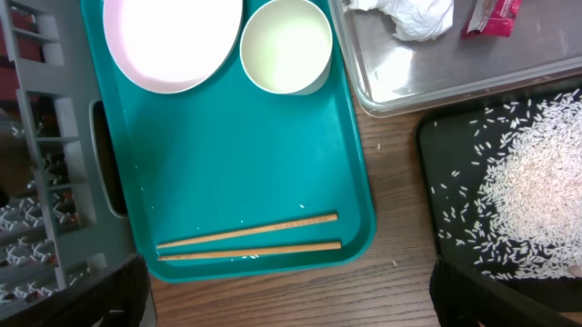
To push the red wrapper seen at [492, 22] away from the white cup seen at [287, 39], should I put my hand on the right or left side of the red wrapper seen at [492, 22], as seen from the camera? Left.
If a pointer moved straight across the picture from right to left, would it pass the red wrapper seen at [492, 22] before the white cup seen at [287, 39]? Yes.
